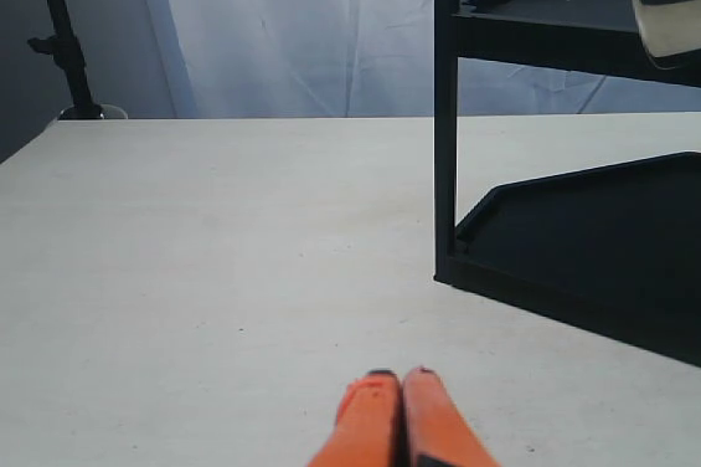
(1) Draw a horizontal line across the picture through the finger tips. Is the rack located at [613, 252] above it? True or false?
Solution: true
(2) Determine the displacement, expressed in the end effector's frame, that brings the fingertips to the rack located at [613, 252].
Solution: 6.1 inches right, then 3.3 inches down, then 12.1 inches forward
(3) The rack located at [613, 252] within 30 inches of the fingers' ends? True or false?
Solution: true
